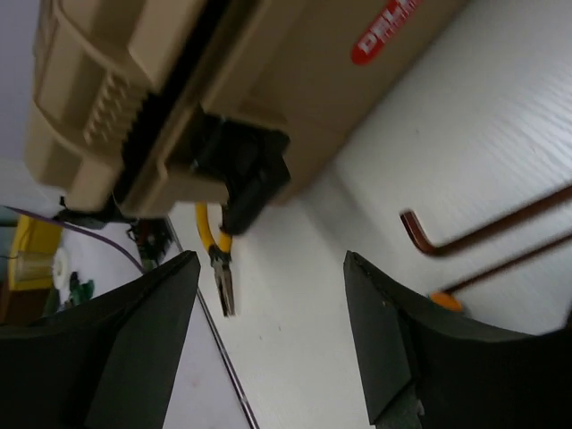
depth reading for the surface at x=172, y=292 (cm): 12
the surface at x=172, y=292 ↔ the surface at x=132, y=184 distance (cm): 15
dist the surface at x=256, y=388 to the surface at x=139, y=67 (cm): 35
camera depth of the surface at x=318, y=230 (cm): 35
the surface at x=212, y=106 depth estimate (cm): 20
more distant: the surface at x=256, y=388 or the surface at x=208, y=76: surface at x=256, y=388
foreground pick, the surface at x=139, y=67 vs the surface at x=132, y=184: surface at x=139, y=67
